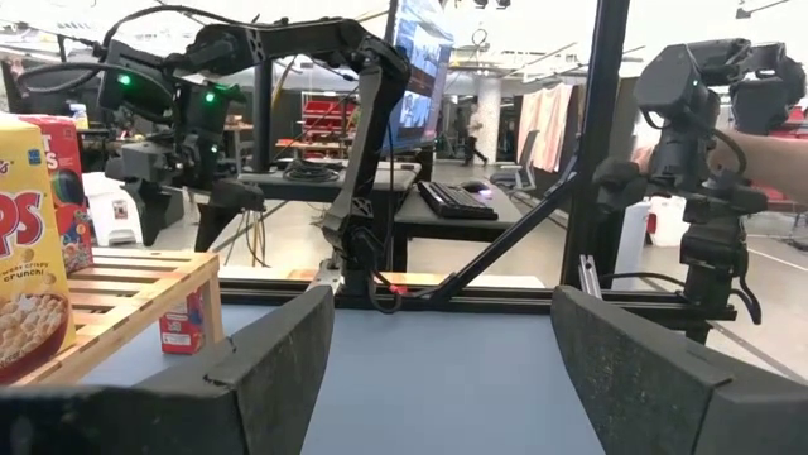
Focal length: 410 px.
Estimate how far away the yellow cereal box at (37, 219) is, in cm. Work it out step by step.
Physical span ≈ 12.1 cm
Opposite edges: (37, 128), (37, 367)
Apparent span = 367 − 128 = 239 px
Depth = focal length × physical span ÷ apparent span = 410 × 12.1 ÷ 239 = 20.8 cm
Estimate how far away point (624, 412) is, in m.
0.076
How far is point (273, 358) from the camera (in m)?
0.070
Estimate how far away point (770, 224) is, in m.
4.668
